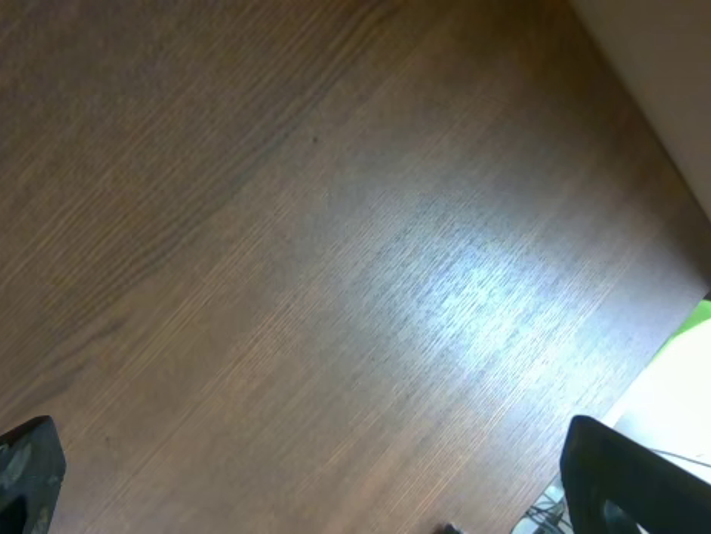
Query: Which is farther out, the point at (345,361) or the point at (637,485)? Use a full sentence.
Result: Of the two, the point at (345,361) and the point at (637,485), the farther is the point at (345,361).
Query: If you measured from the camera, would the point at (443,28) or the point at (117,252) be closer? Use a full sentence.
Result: In the depth comparison of the point at (443,28) and the point at (117,252), the closer one is the point at (117,252).
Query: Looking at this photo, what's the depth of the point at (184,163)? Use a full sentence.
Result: The depth of the point at (184,163) is 29 centimetres.
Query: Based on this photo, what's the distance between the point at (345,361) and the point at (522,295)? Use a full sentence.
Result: The distance of the point at (345,361) from the point at (522,295) is about 15 centimetres.
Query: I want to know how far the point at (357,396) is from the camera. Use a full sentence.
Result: Along the camera's viewing axis, the point at (357,396) is 36 centimetres out.
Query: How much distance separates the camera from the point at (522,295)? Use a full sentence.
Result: In this image, the depth of the point at (522,295) is roughly 40 centimetres.
